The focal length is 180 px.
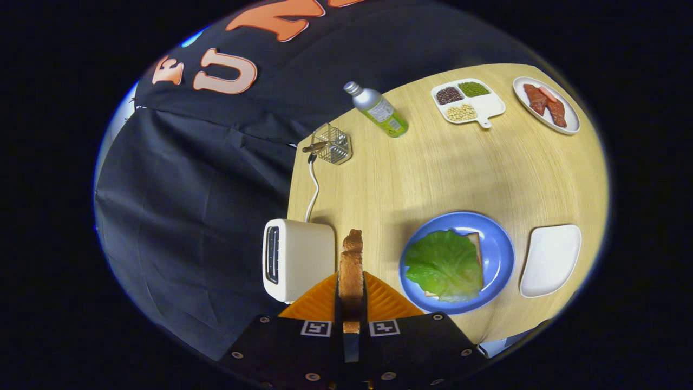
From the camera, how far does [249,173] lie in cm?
90.6

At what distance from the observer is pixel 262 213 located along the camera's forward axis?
2.931ft

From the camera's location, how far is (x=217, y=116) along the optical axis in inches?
25.41

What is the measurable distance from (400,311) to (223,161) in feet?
3.582

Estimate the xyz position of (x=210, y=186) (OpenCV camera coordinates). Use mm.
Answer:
(-729, -96, 714)

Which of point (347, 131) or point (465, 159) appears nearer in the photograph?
point (465, 159)

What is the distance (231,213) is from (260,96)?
66.9 centimetres

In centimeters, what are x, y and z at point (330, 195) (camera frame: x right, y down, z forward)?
(-6.0, -2.1, 52.9)

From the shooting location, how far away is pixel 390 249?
353mm

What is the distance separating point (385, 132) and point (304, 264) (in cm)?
39.8

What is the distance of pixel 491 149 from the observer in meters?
0.242

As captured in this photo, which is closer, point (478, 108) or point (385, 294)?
point (385, 294)

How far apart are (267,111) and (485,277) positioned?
1096 millimetres

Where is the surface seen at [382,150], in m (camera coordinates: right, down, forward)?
(0.081, -0.151, 0.431)

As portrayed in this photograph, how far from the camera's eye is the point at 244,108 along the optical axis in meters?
0.644

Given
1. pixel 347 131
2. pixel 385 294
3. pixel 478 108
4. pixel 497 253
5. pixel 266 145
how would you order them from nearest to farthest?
1. pixel 385 294
2. pixel 497 253
3. pixel 478 108
4. pixel 347 131
5. pixel 266 145

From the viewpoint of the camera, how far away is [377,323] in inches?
2.64

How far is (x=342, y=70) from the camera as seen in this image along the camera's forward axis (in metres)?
0.425

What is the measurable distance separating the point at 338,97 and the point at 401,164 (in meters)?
0.476

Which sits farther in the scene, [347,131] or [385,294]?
[347,131]

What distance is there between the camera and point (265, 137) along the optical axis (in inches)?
34.25

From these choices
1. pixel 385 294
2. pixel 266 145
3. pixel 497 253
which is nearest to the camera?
pixel 385 294
